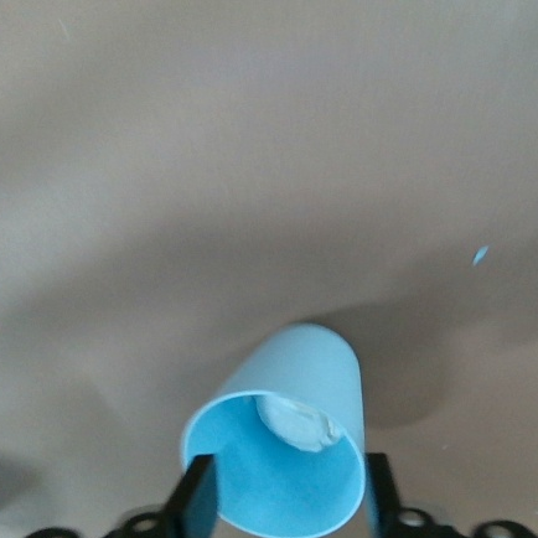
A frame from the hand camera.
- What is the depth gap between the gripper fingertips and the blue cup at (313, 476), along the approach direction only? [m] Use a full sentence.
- The gripper's remaining advance to be level with the blue cup at (313, 476) is 0.037 metres.
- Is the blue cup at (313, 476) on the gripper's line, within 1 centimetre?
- No
